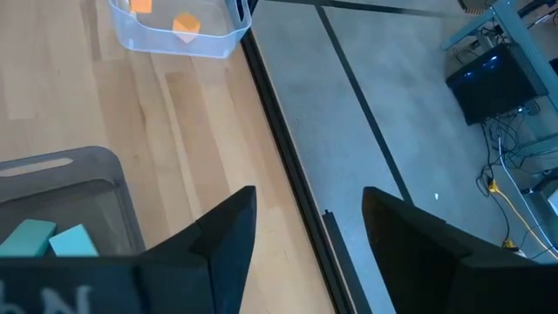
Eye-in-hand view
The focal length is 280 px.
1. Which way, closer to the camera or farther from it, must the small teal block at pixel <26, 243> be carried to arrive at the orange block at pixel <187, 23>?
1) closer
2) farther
2
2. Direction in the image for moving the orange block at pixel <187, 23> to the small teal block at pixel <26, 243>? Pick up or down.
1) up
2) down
2
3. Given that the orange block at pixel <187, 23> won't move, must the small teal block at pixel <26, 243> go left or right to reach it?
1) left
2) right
2
